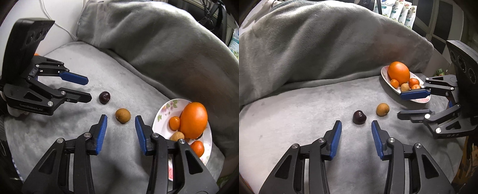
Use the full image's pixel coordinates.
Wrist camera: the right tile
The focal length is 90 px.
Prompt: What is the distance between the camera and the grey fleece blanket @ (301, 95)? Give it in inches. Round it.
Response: 7 in

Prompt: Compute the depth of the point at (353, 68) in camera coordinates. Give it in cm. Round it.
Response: 24 cm

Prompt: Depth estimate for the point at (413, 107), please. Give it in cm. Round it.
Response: 21 cm

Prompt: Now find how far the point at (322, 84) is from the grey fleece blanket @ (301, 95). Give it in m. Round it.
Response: 0.06 m

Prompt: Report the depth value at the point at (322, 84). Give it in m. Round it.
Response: 0.22 m

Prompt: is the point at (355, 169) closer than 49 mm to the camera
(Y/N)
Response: N

